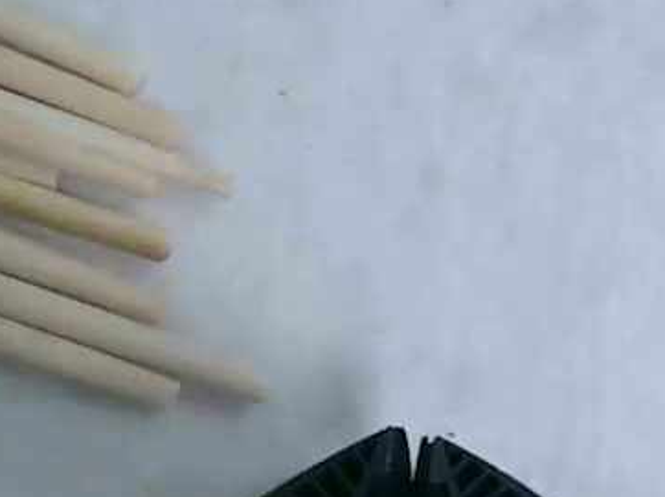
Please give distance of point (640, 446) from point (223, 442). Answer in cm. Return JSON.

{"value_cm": 7.8}

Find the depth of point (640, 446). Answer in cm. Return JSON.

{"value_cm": 15.3}

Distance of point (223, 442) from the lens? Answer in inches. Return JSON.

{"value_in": 5.4}

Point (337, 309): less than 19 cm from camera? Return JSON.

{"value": true}

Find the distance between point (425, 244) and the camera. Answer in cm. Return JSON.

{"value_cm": 14.8}

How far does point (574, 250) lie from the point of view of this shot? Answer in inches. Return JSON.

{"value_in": 6.1}

